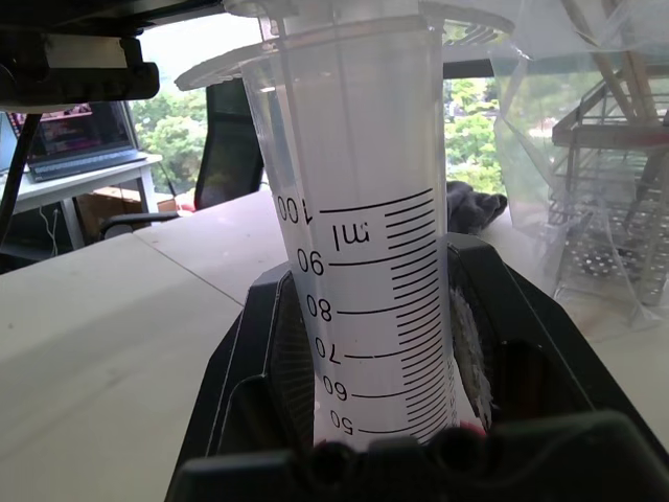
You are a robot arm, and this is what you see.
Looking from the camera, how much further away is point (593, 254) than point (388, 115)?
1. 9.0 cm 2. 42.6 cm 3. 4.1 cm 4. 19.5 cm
4
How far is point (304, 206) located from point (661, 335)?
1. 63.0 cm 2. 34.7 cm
2
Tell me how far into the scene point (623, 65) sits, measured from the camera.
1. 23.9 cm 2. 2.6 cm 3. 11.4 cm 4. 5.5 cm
1
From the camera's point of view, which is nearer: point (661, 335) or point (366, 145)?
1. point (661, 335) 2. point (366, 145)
2
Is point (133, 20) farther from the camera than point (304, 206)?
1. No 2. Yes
2
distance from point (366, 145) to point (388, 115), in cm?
0.6 cm
